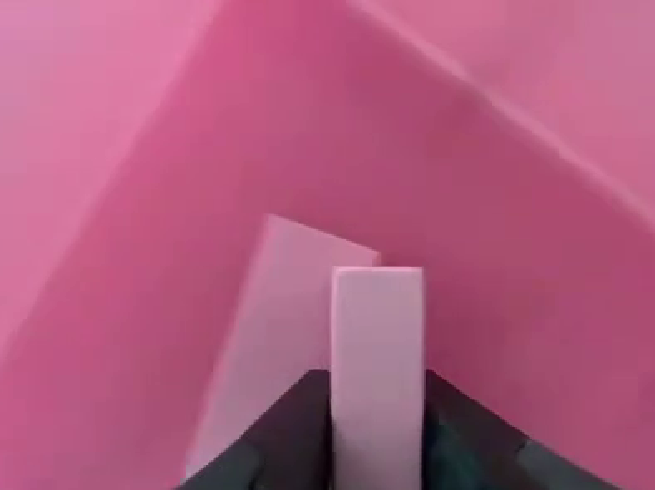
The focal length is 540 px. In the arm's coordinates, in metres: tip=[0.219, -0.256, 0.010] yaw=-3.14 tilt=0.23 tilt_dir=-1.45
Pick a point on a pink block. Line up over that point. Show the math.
Pink block: at (378, 382)
Where the gripper would land: (372, 397)
Offset right in the image ≈ -0.001 m
Offset up in the image ≈ 0.010 m
Image right, in the arm's axes = (cos(yaw), sin(yaw)) = (cos(-3.14), sin(-3.14)) = (-1.000, -0.002)
Image up, in the arm's axes = (-sin(yaw), cos(yaw)) = (0.002, -1.000)
Move = offset right × image right + offset up × image up = -0.001 × (-1.000, -0.002) + 0.010 × (0.002, -1.000) = (0.001, -0.010) m
Goal = tip + move = (0.219, -0.256) + (0.001, -0.010) = (0.220, -0.266) m
Distance to move = √(0.001² + (-0.010)²) = 0.010 m
Lined up to begin with (within 0.02 m)? 0.010 < 0.02, so yes
